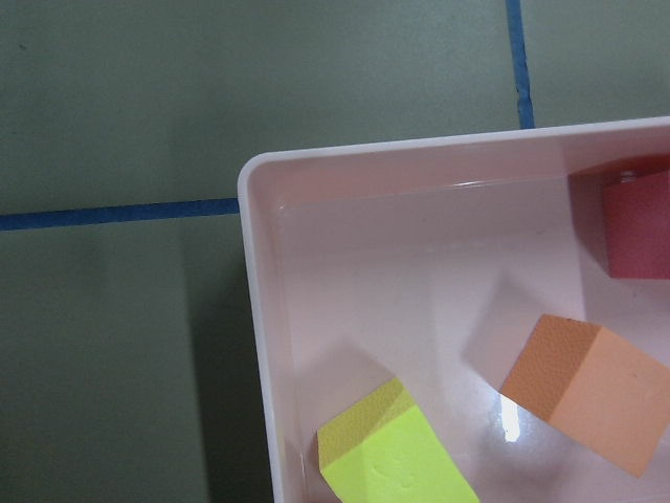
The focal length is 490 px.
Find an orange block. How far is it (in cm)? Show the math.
Position in the image: (578, 374)
Opposite edges: (568, 434), (625, 340)
Apparent span = √((625 − 568)² + (434 − 340)²) = 110 px
Actual span ≈ 6.0 cm
Depth = focal length × actual span ÷ apparent span = 490 × 6.0 ÷ 110 = 26.7 cm
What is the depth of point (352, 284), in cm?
31.7
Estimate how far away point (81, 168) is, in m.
0.307
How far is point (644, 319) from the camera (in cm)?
33.1
